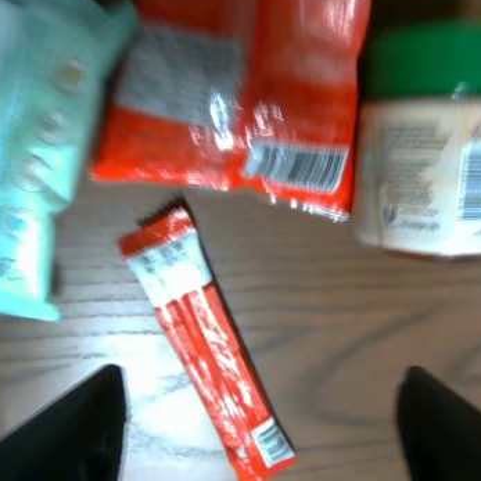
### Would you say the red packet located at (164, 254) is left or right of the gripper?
Left.

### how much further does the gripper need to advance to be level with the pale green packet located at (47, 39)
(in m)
0.089 m.

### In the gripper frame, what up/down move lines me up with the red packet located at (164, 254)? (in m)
Down: 0.021 m.

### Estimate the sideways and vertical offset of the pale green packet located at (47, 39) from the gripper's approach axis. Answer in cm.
Left: 6.9 cm, up: 6.4 cm.

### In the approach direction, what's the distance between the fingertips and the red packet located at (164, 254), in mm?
99 mm.

